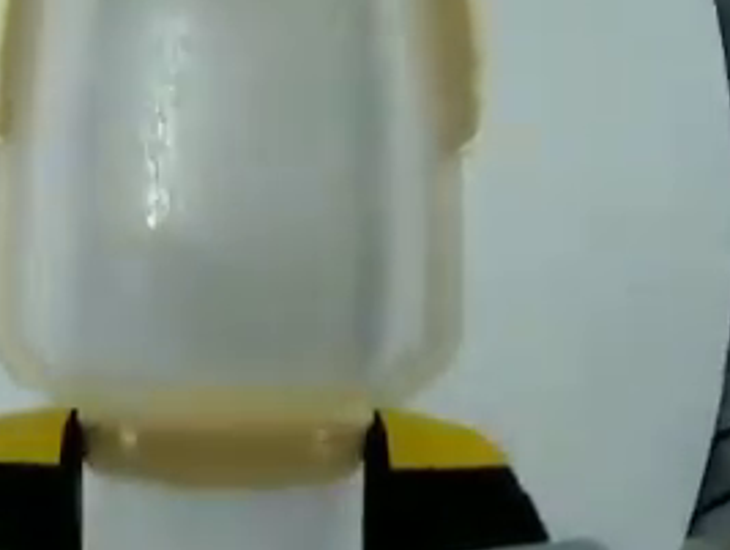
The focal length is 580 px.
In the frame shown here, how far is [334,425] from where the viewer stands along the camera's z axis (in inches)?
4.92

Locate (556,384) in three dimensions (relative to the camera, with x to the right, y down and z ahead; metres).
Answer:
(0.082, 0.049, 0.234)

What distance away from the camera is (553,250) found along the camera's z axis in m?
0.233

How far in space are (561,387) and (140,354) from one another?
0.556ft

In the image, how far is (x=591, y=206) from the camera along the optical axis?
0.778ft

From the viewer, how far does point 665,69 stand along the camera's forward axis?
0.247 m

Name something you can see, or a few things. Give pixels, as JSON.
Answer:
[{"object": "clear rectangular plastic food container", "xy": [225, 83]}]

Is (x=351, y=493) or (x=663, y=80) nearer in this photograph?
(x=351, y=493)

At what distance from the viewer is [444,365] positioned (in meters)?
0.224

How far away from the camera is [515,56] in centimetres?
23.2

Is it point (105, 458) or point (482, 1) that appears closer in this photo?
point (105, 458)

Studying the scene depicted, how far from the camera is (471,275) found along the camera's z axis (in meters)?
0.226

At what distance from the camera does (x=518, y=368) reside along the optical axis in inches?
9.06

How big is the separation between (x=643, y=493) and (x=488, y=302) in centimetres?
13.5

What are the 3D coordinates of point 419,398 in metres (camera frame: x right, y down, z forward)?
(0.022, 0.048, 0.222)

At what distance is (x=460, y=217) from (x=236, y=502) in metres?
0.140

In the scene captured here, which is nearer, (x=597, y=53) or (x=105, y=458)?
(x=105, y=458)

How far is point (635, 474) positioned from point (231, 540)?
18.1 cm
